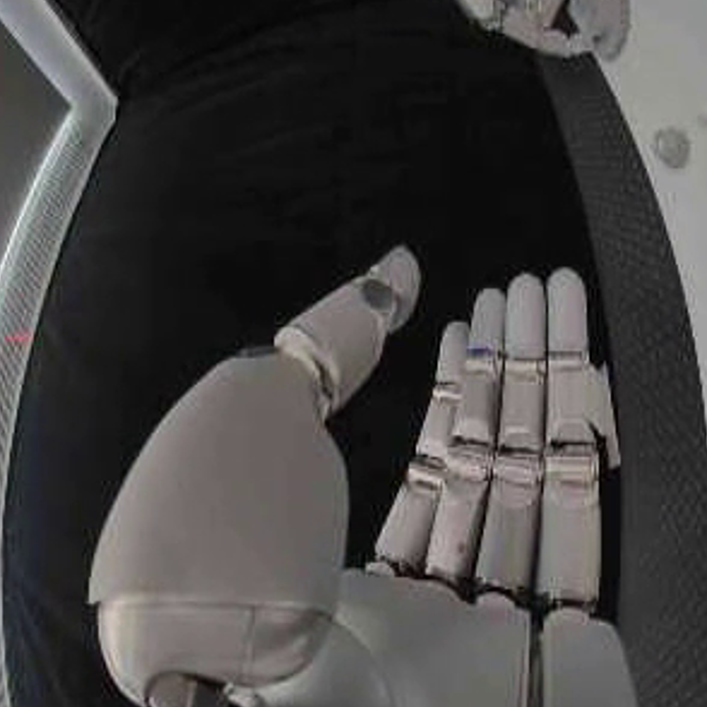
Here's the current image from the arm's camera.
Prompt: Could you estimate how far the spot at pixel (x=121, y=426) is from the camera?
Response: Depth: 69.4 cm.

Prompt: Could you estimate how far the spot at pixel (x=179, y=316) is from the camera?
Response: Depth: 73.6 cm.

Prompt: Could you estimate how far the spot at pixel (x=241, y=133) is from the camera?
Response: Depth: 88.3 cm.

